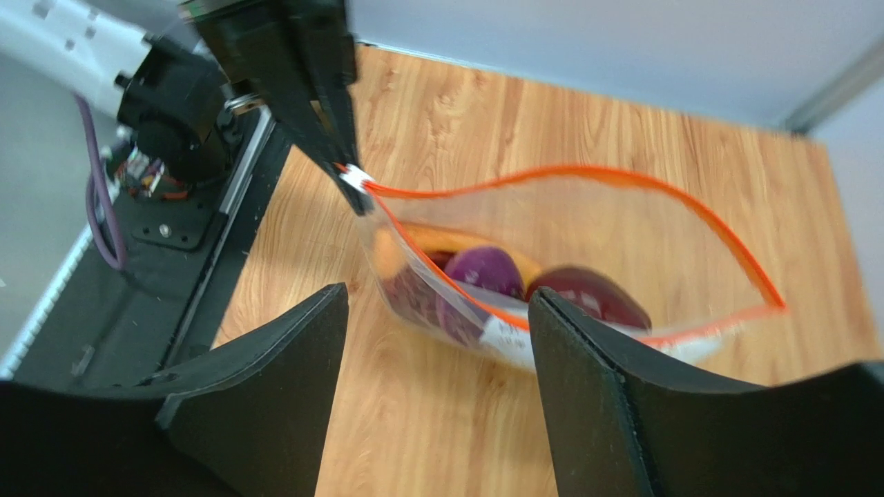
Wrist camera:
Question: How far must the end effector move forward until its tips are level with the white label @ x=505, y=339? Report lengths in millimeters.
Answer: 41 mm

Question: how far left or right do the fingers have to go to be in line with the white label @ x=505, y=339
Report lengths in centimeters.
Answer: right by 4.0 cm

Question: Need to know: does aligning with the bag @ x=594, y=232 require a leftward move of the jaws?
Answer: no

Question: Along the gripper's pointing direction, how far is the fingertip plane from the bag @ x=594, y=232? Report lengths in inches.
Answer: 10.4 in

